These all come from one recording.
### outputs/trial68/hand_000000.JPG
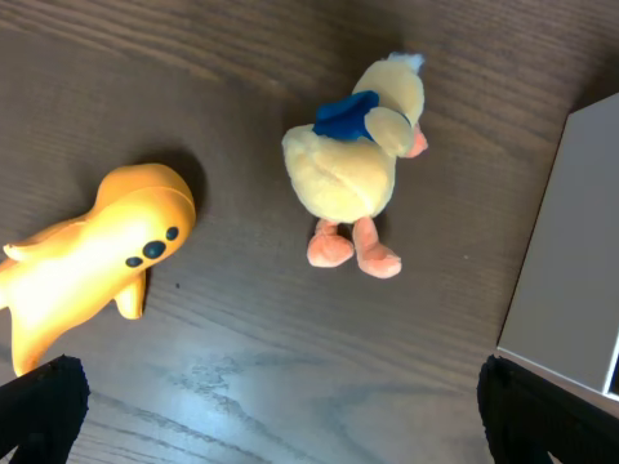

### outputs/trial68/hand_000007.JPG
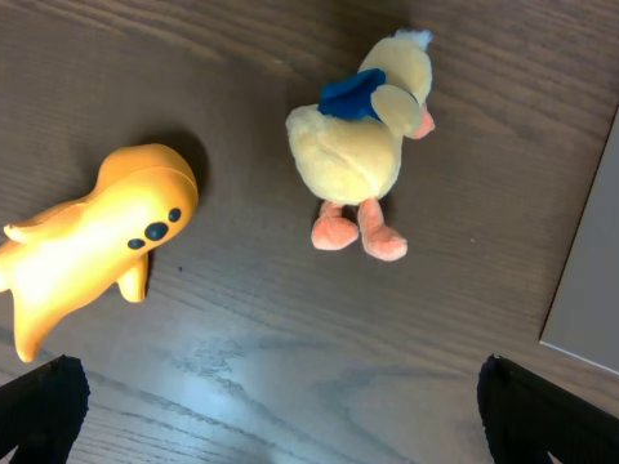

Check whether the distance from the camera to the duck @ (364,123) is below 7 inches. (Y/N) N
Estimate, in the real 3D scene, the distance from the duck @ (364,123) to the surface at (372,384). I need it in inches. 7.3
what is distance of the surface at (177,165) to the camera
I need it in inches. 9.8
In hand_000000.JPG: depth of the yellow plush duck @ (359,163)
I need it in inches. 10.0
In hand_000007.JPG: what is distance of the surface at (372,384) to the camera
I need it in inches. 12.2
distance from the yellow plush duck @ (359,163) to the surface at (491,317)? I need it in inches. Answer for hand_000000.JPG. 6.5
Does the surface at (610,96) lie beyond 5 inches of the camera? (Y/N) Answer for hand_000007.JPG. Y
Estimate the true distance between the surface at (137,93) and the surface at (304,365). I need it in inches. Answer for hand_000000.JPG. 9.3
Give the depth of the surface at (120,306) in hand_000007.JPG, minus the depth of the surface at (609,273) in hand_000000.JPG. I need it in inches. 2.2
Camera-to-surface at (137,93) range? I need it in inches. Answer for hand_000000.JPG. 11.8
